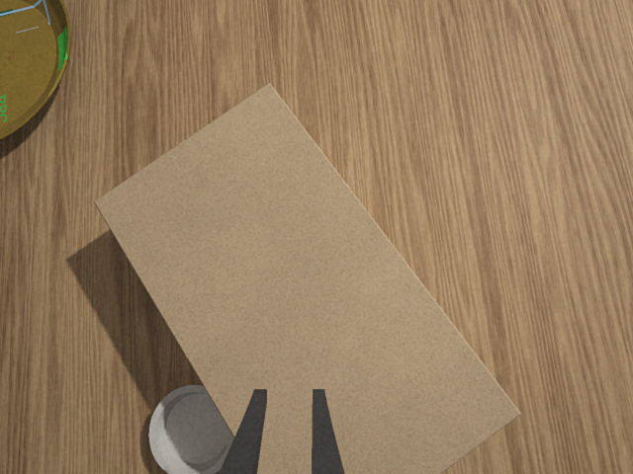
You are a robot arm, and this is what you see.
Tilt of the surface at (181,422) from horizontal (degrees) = 0
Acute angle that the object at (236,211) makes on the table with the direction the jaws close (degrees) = 55
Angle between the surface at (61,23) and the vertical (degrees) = 53
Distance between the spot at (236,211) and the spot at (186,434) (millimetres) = 135
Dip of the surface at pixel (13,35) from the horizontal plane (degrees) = 0
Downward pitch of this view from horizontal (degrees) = 78
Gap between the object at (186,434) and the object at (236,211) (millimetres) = 5
